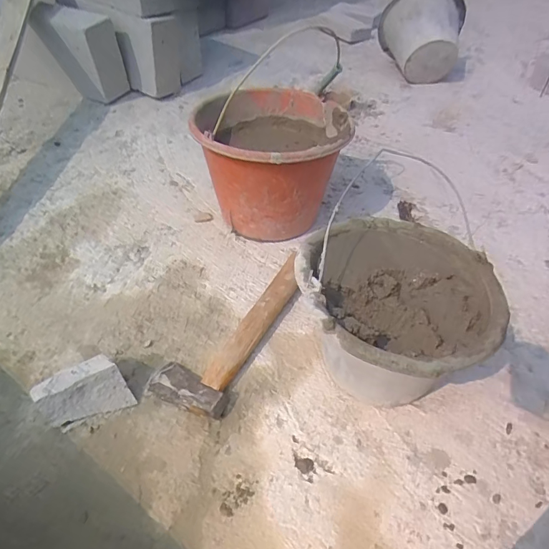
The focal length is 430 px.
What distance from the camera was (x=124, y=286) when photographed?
0.748 metres

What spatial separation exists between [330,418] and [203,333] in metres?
0.235

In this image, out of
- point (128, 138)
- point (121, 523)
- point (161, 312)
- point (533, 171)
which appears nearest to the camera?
point (121, 523)

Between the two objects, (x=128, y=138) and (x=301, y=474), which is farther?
(x=128, y=138)

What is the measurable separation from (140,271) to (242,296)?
197 mm

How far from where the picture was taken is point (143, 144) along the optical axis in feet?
3.717

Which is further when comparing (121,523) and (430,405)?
(430,405)

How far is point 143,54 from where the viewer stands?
4.103 ft

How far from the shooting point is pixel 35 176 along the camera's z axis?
101.4 centimetres

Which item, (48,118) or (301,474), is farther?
(48,118)

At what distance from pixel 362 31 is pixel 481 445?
5.527ft

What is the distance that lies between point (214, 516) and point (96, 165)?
34.03 inches

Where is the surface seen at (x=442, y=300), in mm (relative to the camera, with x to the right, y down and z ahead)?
(207, 32, 530)

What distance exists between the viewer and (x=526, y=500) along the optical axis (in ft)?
1.626

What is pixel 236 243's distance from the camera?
838 millimetres

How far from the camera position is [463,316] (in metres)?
0.506

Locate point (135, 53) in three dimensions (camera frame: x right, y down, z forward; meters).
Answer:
(-0.409, -0.646, 1.259)

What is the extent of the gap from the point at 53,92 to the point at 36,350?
1048 mm

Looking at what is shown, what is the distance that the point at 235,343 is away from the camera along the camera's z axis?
617 mm

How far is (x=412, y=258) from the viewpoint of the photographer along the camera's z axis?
0.574 meters

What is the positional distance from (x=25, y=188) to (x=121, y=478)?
29.32 inches

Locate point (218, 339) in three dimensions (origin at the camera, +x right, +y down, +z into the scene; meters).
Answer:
(-0.086, 0.100, 0.664)

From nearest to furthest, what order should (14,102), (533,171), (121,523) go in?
(121,523) → (533,171) → (14,102)
